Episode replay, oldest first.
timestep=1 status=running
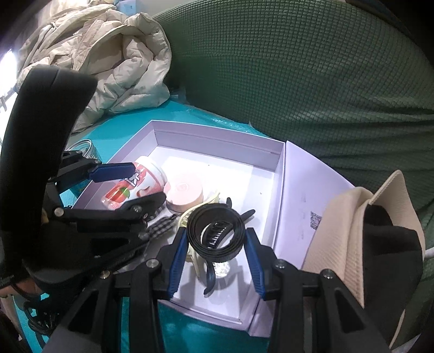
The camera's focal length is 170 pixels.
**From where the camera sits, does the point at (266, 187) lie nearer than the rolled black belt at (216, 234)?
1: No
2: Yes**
1

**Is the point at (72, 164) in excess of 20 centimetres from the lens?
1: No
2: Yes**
1

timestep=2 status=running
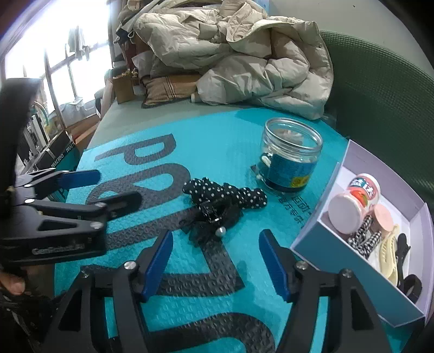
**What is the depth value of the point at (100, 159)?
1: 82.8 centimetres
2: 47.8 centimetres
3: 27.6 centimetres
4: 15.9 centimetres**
3

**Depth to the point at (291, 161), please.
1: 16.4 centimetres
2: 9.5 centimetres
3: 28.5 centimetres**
1

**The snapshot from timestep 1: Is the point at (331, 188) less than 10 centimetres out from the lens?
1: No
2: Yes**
1

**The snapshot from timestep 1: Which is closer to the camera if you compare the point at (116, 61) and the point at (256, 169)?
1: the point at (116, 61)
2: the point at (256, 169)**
2

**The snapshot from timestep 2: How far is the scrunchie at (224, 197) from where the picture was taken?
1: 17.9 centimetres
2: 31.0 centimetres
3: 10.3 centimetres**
1

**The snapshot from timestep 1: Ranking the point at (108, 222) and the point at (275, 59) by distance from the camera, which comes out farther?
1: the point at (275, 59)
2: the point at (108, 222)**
1

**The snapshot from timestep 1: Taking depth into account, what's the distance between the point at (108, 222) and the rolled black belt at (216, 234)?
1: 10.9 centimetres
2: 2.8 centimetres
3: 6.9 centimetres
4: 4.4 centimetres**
1

